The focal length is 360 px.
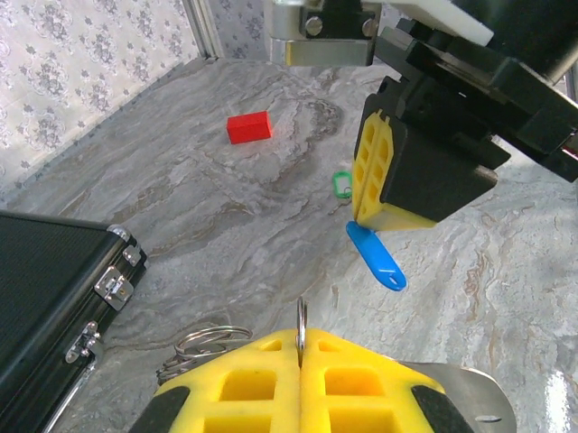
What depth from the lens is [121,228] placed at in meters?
0.33

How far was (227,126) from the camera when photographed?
1.673 ft

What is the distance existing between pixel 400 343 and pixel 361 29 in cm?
24.4

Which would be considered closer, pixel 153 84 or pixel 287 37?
pixel 287 37

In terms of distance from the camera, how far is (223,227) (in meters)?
0.41

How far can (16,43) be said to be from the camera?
514 millimetres

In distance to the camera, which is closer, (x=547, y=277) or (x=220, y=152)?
(x=547, y=277)

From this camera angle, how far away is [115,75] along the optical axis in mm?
662

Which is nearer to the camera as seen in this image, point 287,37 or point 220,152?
point 287,37

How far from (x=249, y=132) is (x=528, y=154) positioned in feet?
1.36

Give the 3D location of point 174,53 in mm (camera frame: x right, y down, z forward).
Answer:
(-263, -363, 781)

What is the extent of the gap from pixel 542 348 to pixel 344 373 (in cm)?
27.5

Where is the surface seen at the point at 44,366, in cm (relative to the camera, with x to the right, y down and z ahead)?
(-19.1, 11.5, 26.9)

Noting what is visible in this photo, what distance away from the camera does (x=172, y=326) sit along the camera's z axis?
0.33 m

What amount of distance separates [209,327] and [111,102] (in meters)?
0.54

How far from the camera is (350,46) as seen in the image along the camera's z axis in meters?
0.13

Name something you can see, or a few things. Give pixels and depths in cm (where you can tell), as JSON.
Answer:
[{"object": "keyring", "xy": [301, 317]}, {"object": "green key", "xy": [341, 183], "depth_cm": 42.7}]

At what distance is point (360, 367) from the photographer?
0.07m
